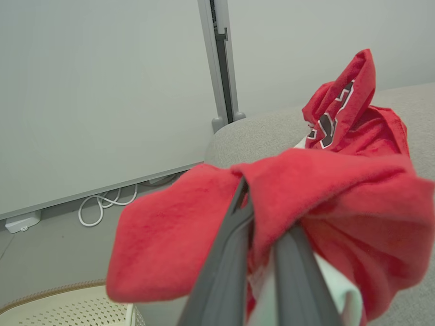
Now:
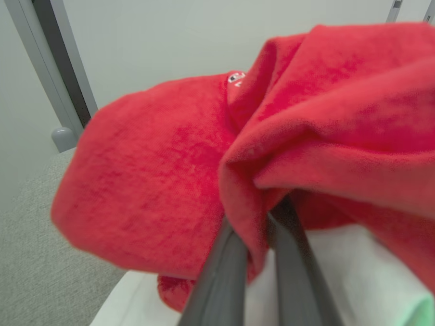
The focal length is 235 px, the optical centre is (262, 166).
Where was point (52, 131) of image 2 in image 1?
[212, 119]
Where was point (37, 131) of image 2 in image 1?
[205, 121]
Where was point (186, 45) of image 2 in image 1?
[295, 67]
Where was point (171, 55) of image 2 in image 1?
[285, 74]
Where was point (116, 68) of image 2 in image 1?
[252, 84]
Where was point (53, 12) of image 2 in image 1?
[226, 52]
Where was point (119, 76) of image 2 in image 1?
[253, 89]
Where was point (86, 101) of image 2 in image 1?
[232, 104]
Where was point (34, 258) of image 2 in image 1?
[245, 153]
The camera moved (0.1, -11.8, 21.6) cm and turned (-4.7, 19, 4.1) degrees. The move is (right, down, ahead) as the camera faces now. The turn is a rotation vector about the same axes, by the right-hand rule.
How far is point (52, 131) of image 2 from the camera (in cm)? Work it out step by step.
Same point in image 1: (212, 119)
Lens distortion: too large to triangulate
Depth by eye ~ 46.3 cm
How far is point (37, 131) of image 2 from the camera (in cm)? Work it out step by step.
Same point in image 1: (205, 121)
Lens distortion: too large to triangulate
Depth by eye ~ 44.6 cm
